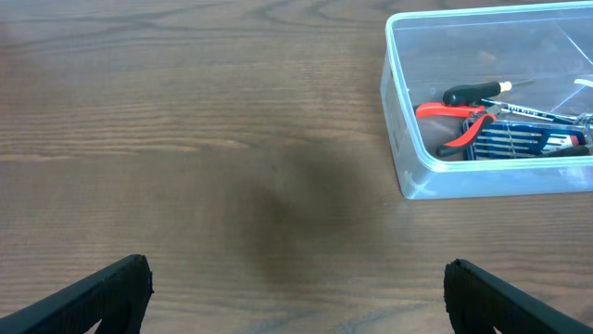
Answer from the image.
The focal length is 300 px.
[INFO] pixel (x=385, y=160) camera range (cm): 34.4
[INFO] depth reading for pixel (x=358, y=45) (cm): 43.3
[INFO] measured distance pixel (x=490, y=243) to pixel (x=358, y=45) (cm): 30.4
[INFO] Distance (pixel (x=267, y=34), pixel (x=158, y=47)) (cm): 16.5
